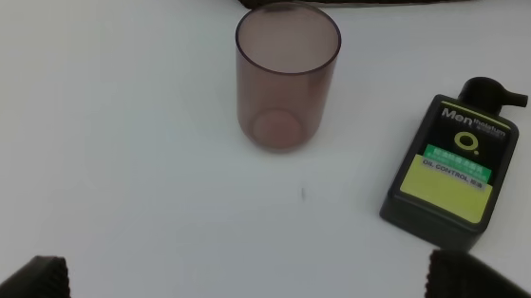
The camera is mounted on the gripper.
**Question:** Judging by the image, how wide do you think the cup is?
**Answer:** 6.4 centimetres.

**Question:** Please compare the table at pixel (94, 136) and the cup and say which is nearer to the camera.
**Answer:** The cup.

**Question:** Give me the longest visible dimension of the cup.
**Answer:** 11.3 centimetres.

